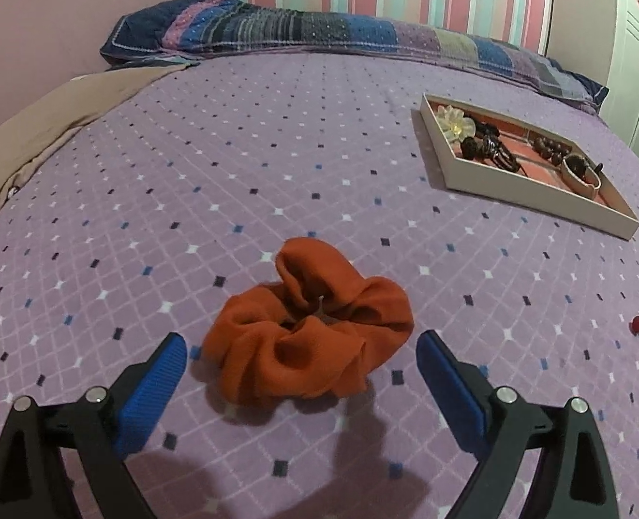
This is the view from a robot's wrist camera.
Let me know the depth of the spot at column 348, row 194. Around 253 millimeters.
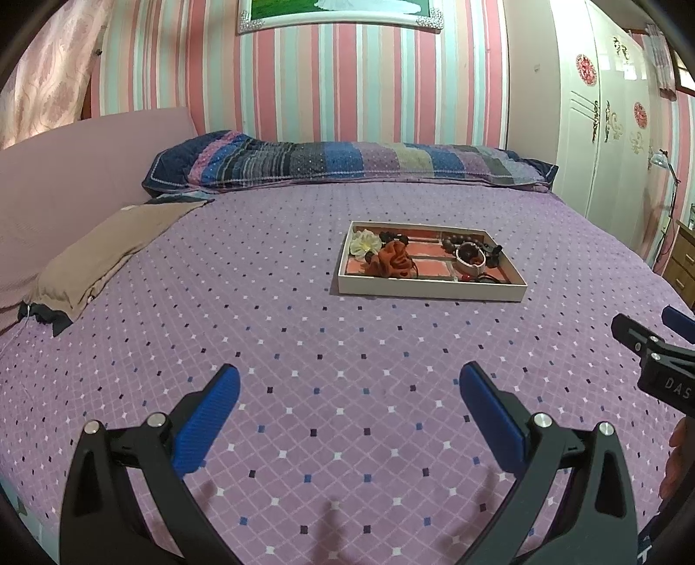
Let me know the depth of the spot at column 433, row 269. Around 493 millimeters.
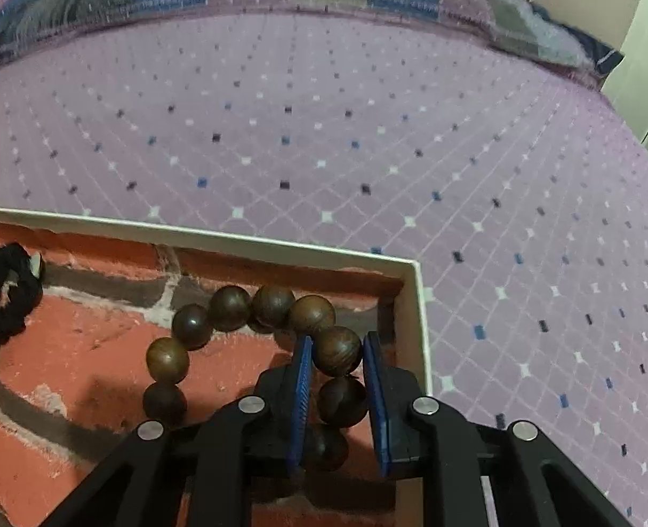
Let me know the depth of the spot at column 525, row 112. Around 366 millimeters.
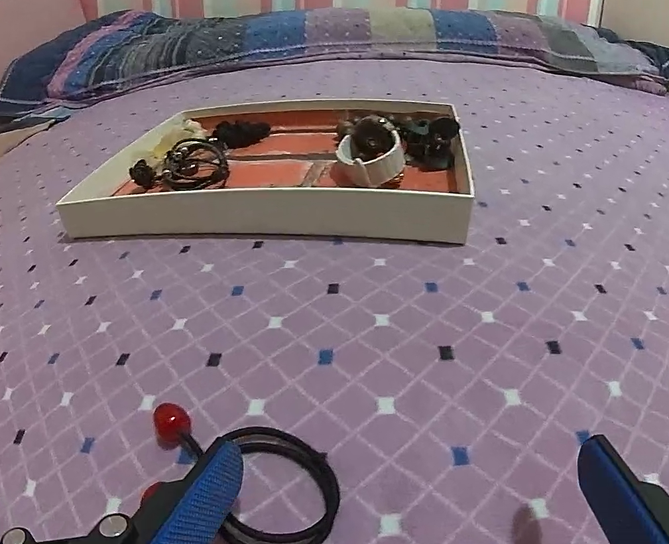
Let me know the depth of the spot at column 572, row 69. Around 909 millimeters.
